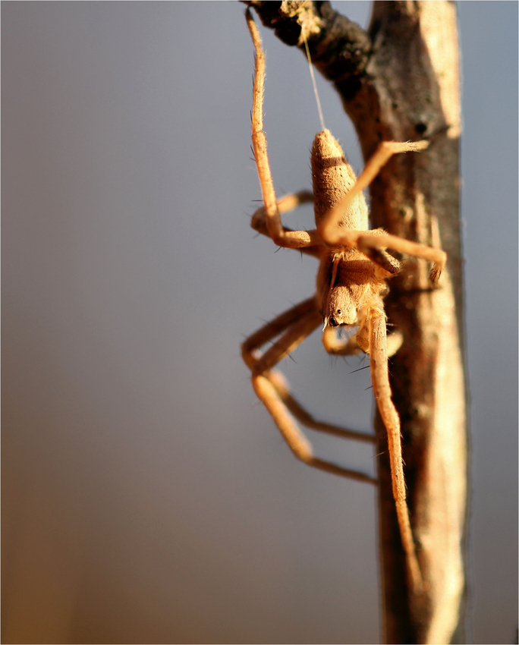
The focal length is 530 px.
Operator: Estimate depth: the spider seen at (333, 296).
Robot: 30 mm.
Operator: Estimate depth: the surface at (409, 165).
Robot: 32 mm.
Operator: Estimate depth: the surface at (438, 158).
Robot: 32 mm.
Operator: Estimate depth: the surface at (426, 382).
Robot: 32 mm.
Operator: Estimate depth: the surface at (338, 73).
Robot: 31 mm.
